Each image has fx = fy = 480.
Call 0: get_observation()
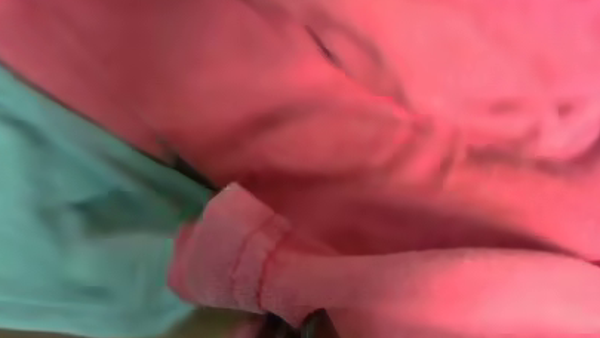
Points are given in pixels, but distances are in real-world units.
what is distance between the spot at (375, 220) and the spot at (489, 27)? about 9.2 cm
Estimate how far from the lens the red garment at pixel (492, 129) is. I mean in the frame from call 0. about 19.2 cm
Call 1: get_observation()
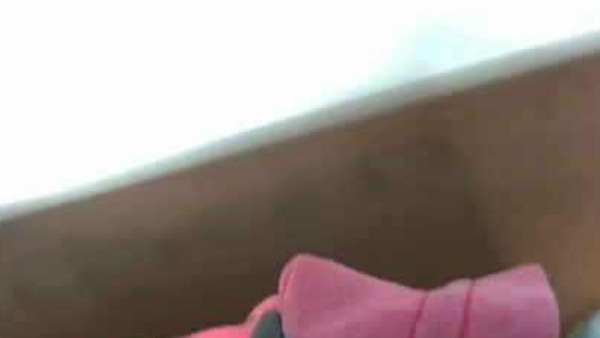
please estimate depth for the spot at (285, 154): about 53.1 cm
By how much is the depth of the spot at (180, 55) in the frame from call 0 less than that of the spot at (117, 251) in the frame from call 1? 32.1 cm
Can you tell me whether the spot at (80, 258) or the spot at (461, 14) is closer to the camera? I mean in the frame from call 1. the spot at (461, 14)
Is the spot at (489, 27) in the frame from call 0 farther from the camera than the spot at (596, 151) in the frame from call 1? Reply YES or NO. NO
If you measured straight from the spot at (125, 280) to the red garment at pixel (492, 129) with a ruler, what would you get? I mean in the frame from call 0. about 16.6 cm
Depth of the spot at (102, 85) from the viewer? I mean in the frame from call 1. about 42.2 cm
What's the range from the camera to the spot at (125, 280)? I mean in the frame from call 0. about 20.8 cm
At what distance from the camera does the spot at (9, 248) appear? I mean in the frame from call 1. about 58.9 cm
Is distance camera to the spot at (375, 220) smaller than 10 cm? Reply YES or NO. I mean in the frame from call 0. NO
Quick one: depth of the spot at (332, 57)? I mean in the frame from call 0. about 20.6 cm
